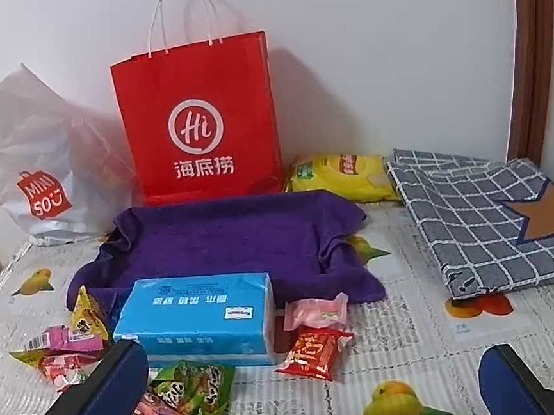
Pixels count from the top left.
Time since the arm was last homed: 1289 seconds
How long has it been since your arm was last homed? 1289 seconds
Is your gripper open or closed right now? My gripper is open, with its two fingers spread far apart.
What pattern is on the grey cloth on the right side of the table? It has a pattern of white grid lines, along with a brown star shape.
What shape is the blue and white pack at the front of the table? It is a rectangular block.
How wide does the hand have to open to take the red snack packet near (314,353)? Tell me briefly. About 45 mm, judging by the image.
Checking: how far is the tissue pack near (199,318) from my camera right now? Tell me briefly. Roughly 356 mm.
